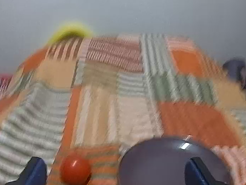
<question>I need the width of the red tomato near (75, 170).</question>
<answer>4.9 centimetres</answer>
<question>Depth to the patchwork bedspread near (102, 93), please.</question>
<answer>52.8 centimetres</answer>
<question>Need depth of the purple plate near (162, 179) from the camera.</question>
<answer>33.9 centimetres</answer>
